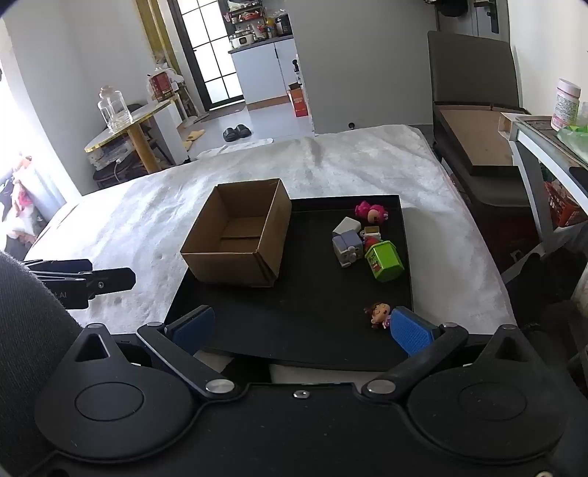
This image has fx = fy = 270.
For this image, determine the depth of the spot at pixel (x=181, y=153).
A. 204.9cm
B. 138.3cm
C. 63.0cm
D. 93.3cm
A. 204.9cm
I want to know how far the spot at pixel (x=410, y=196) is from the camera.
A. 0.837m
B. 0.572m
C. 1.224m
B. 0.572m
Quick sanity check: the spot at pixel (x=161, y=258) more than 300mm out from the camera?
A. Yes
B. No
A. Yes
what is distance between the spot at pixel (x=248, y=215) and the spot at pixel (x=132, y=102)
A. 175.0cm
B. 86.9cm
A. 175.0cm
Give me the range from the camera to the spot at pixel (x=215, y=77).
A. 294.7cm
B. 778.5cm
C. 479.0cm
A. 294.7cm
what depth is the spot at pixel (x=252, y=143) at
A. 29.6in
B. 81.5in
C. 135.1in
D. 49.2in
B. 81.5in
